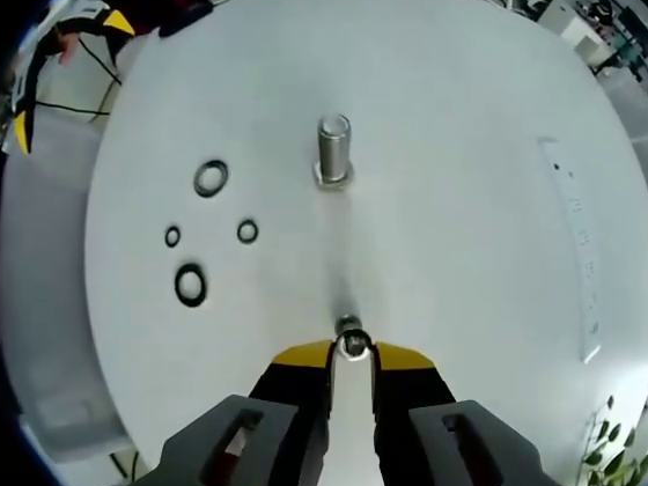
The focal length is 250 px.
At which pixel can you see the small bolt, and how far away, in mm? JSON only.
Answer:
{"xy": [353, 340], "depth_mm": 121}

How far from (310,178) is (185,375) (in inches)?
7.84

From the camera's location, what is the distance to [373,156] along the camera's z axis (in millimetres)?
190

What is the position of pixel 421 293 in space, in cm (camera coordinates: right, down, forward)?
(7.3, 3.8, 17.2)

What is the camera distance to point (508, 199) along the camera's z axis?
7.14 inches

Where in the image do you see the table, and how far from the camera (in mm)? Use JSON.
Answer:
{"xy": [462, 129], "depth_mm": 194}

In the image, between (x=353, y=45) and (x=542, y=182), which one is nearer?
(x=542, y=182)

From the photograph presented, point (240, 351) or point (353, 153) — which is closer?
point (240, 351)

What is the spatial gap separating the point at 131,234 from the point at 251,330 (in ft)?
0.508

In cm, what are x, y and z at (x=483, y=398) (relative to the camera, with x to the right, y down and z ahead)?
(13.8, 14.1, 15.2)

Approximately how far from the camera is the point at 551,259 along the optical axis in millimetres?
170

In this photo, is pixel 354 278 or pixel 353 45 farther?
pixel 353 45

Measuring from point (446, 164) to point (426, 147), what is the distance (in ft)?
0.076

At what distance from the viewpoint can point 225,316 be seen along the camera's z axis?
0.569 feet

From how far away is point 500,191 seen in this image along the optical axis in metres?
0.183

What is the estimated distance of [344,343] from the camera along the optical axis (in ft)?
0.395

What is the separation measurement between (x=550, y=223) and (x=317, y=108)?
10.45 inches

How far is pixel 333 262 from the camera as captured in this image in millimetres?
178

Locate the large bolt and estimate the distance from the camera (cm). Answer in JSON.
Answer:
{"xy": [334, 149], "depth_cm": 13.6}

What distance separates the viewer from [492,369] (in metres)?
0.157
